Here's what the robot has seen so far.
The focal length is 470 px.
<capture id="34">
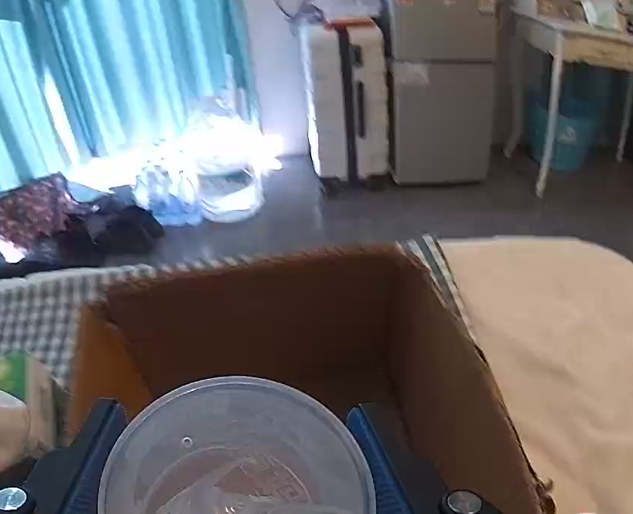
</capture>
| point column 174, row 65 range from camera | 1.82 metres |
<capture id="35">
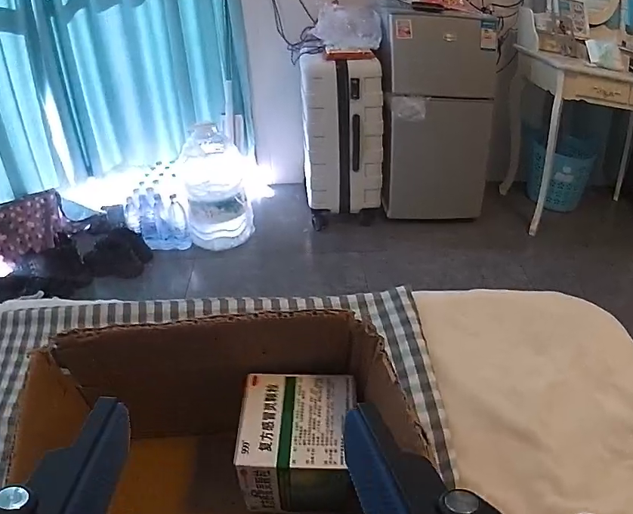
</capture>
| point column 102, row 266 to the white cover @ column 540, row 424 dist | 1.47 metres |
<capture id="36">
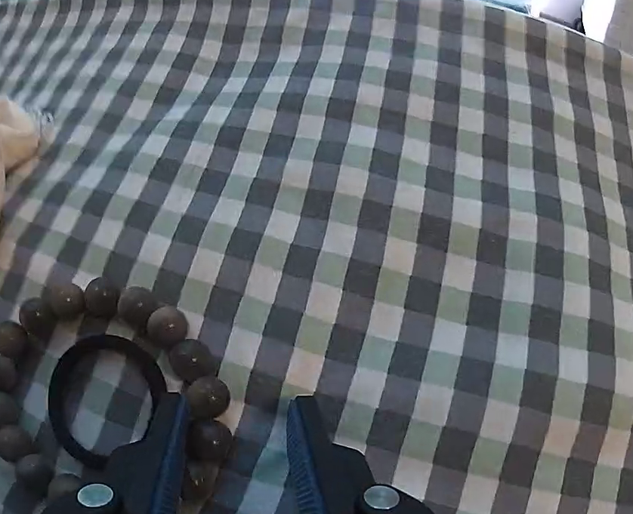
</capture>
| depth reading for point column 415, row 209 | 0.14 metres |
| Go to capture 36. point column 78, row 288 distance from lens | 0.13 metres |
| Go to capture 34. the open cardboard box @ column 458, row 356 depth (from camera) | 0.26 metres |
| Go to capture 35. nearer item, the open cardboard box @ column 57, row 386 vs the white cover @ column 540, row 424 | The open cardboard box |
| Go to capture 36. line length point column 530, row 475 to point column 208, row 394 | 0.09 metres |
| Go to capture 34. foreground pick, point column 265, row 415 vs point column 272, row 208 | Point column 265, row 415 |
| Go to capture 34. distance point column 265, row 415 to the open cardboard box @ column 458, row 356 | 0.19 metres |
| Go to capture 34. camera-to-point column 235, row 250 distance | 1.53 metres |
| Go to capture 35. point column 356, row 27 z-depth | 1.44 metres |
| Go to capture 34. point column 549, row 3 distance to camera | 1.44 metres |
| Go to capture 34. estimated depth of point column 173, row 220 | 1.64 metres |
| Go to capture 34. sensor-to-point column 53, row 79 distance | 1.73 metres |
